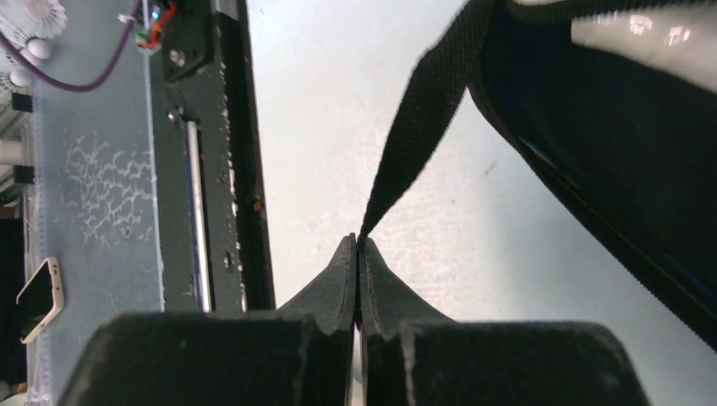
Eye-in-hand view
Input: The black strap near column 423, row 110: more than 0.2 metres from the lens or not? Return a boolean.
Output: false
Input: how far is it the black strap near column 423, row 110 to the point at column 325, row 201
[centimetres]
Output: It's about 14 centimetres.
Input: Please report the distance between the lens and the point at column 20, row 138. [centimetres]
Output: 64 centimetres, roughly.
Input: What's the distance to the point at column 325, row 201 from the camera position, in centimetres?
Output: Close to 25 centimetres.
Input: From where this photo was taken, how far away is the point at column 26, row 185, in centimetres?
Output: That's 59 centimetres.
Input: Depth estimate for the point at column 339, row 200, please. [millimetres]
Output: I'd estimate 241 millimetres.
